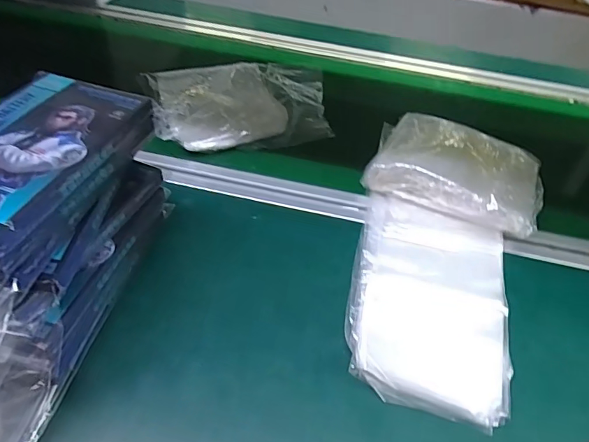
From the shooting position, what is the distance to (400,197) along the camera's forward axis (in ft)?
1.595

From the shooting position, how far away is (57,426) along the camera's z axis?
12.46 inches

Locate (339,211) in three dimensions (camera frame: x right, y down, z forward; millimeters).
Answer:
(48, -10, 482)

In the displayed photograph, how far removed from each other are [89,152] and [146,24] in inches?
21.21

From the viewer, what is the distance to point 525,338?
1.240 feet

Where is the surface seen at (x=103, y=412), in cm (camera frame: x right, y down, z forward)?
(-13.4, 13.4, 32.4)

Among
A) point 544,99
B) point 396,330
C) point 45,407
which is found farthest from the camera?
point 544,99

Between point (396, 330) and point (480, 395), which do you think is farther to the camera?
point (396, 330)

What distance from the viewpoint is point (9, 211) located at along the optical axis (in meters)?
0.265

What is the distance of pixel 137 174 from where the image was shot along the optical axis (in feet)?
1.299

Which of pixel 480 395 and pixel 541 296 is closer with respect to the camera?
pixel 480 395

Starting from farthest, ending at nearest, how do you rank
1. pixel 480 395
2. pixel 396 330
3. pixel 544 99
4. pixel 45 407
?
pixel 544 99
pixel 396 330
pixel 480 395
pixel 45 407

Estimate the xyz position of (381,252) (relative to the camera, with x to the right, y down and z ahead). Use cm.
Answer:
(8.4, 3.0, 43.4)

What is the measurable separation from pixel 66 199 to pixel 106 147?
46 millimetres

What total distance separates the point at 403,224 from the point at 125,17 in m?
0.596

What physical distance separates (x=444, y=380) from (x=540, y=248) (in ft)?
0.652

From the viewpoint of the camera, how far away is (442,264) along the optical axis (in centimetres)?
42.6

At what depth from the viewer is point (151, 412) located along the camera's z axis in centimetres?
32.7

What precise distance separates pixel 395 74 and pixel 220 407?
0.530 m

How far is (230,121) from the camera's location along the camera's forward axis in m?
0.509

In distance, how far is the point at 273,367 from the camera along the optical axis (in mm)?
361

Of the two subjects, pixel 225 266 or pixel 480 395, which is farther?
pixel 225 266

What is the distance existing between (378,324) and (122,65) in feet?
2.212
